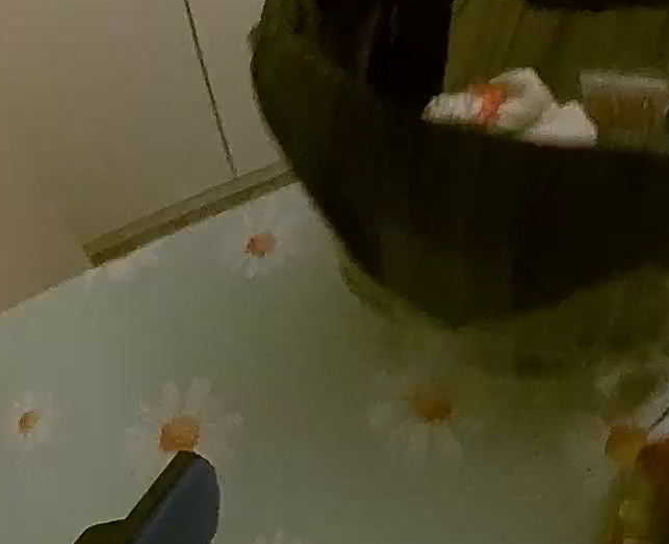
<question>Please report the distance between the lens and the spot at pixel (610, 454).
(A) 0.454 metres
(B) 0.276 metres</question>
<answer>B</answer>
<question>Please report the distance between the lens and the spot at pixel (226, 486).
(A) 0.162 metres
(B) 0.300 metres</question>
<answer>B</answer>
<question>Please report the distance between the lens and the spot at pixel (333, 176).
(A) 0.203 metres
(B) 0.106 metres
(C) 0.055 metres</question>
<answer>A</answer>
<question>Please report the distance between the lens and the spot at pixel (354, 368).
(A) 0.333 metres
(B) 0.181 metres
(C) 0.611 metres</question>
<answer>A</answer>
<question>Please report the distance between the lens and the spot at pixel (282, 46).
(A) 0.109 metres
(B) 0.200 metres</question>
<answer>B</answer>
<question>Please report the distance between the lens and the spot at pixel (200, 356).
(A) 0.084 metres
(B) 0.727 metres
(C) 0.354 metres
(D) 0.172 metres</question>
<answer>C</answer>
